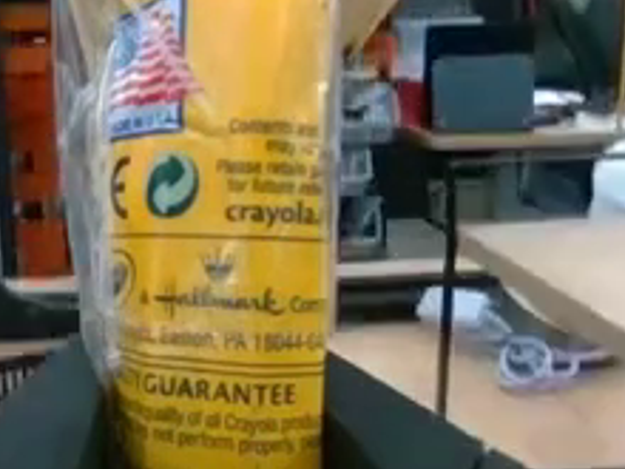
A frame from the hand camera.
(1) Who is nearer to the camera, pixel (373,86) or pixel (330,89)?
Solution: pixel (330,89)
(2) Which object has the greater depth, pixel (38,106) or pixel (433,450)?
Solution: pixel (38,106)
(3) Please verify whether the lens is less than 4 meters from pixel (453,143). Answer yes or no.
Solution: yes
